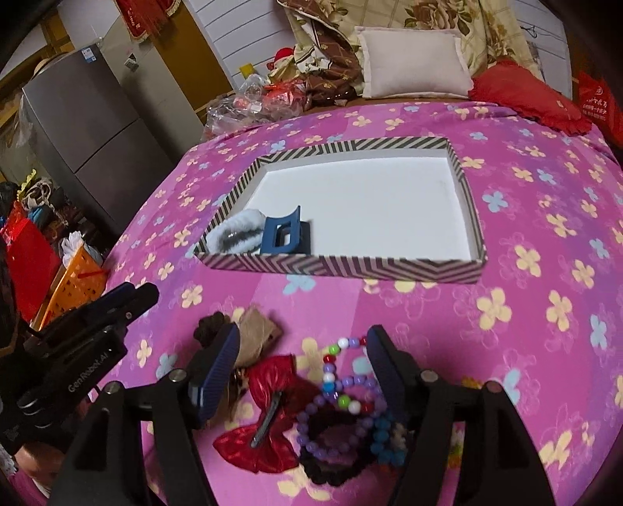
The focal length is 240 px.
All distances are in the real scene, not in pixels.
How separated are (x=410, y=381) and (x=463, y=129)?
47.6 centimetres

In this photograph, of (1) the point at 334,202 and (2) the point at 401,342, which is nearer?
(2) the point at 401,342

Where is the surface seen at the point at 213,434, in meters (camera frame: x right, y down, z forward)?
(-0.084, 0.161, 0.176)

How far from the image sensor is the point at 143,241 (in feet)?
1.62

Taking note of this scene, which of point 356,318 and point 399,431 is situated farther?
point 356,318

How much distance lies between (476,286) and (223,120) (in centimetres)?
88.8

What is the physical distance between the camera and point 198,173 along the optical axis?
1.959 feet

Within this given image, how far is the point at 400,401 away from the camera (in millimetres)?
71

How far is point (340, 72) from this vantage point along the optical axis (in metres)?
0.62

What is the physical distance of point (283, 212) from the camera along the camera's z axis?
0.33 meters

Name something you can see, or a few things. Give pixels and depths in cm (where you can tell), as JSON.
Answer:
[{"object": "grey fridge", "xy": [90, 129]}, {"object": "white fluffy scrunchie", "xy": [237, 233], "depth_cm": 29.8}, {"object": "striped tray", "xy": [343, 267], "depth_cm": 21.6}, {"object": "beaded bracelet", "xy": [343, 382]}, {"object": "red bow clip", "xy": [272, 412], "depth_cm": 16.0}, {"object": "tan bow", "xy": [256, 331], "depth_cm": 19.1}]

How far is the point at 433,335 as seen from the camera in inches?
6.60

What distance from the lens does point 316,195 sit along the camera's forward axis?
0.33 m

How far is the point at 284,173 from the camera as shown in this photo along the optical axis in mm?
400

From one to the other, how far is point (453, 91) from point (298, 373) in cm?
87.4

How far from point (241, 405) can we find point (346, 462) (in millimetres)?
108

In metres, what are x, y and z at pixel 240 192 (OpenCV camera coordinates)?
(-0.099, -0.122, 0.370)

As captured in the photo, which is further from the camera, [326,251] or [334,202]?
[334,202]
